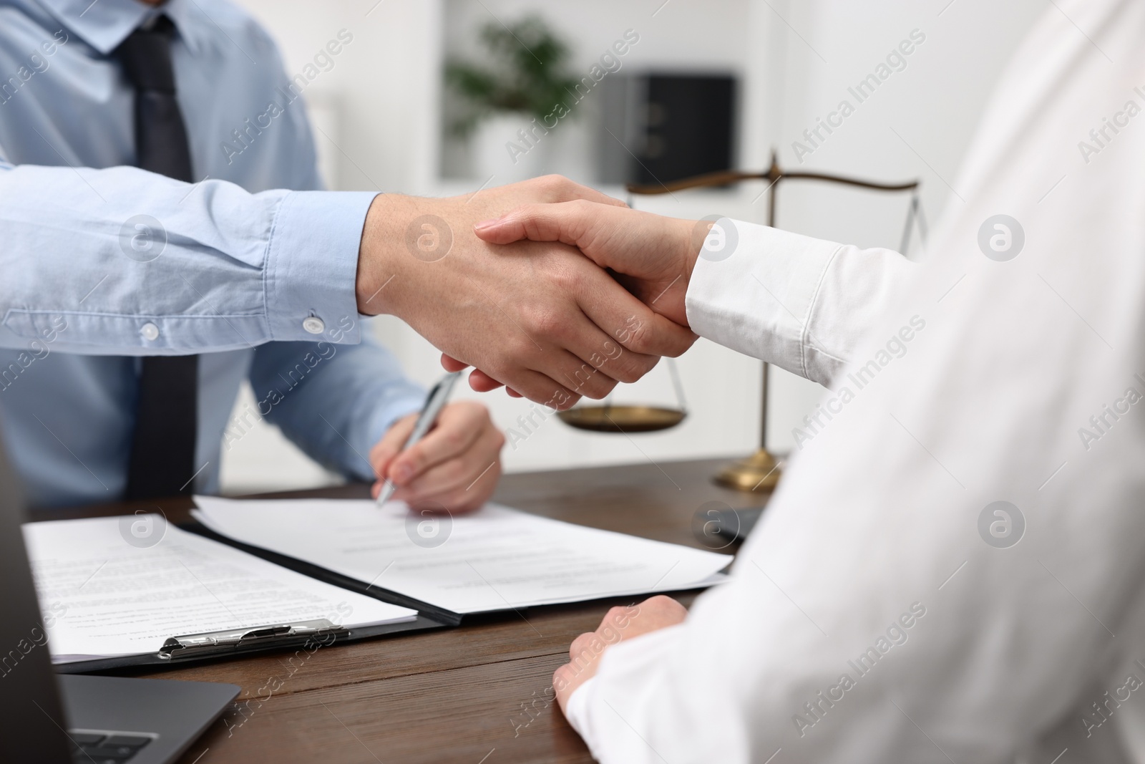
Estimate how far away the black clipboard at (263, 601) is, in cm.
60.9
